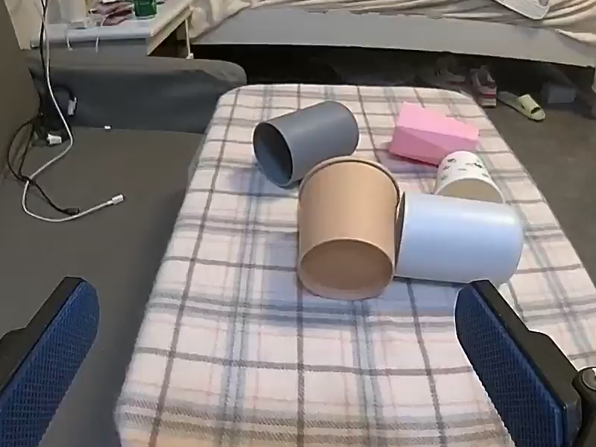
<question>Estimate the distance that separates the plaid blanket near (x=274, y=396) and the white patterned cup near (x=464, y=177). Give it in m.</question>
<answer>0.243 m</answer>
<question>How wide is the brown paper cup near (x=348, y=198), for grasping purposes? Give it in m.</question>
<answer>0.075 m</answer>
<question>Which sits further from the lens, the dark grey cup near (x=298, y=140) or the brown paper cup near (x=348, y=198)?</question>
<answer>The dark grey cup</answer>
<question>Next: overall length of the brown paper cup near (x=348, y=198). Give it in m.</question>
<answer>0.116 m</answer>
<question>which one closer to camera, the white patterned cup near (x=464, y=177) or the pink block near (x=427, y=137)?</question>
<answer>The white patterned cup</answer>
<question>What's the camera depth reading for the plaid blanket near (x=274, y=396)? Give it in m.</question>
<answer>0.281 m</answer>
